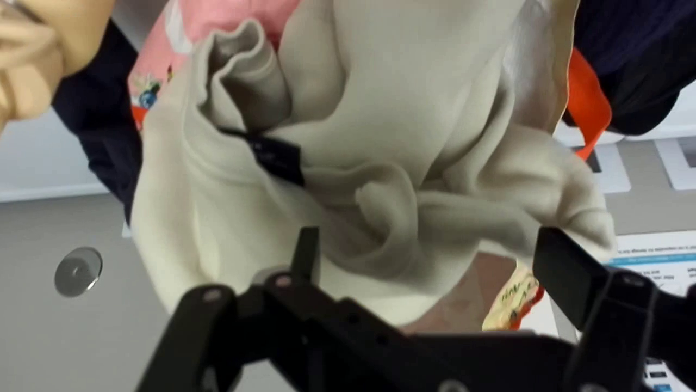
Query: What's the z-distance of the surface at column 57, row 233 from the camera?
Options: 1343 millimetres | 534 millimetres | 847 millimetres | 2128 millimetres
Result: 847 millimetres
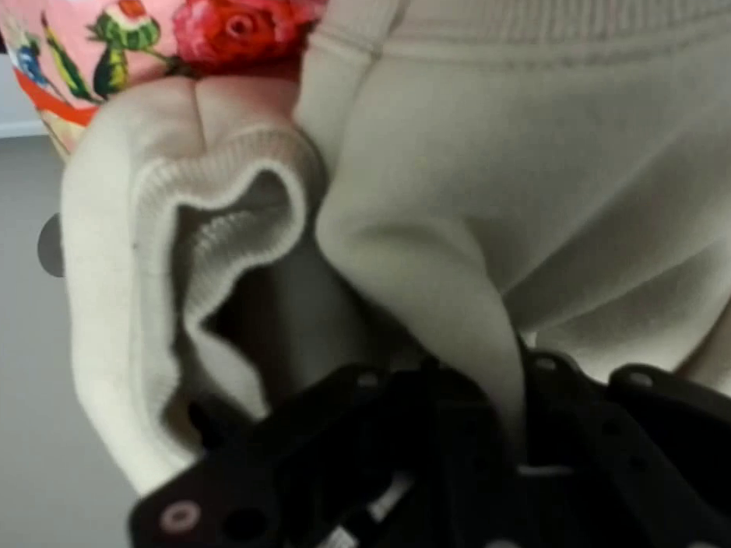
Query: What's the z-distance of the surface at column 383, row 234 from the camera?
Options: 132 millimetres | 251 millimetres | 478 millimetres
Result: 132 millimetres
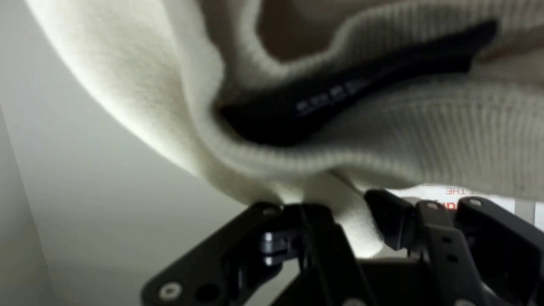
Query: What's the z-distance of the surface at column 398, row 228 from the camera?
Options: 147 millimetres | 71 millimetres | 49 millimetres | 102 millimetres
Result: 102 millimetres
